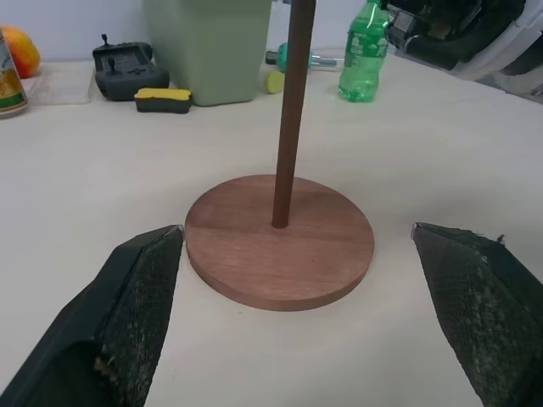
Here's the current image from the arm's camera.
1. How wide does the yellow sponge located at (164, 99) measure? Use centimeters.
roughly 3.2 cm
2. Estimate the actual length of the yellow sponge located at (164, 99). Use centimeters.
About 7.1 cm.
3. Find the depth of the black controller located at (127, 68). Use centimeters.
Estimated at 47.6 cm.
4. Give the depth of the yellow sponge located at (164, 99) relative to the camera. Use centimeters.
The yellow sponge located at (164, 99) sits about 43.3 cm away.
